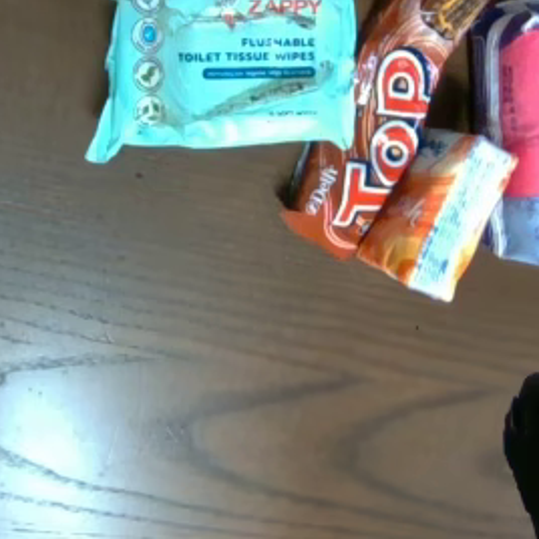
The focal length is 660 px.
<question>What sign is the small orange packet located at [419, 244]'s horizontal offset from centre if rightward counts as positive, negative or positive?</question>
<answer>Positive</answer>
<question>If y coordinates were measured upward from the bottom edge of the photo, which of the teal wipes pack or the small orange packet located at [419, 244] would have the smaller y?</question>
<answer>The small orange packet</answer>
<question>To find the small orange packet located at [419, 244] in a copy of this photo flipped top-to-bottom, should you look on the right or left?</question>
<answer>Right</answer>
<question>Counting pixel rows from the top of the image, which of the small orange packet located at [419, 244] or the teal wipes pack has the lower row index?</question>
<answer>The teal wipes pack</answer>
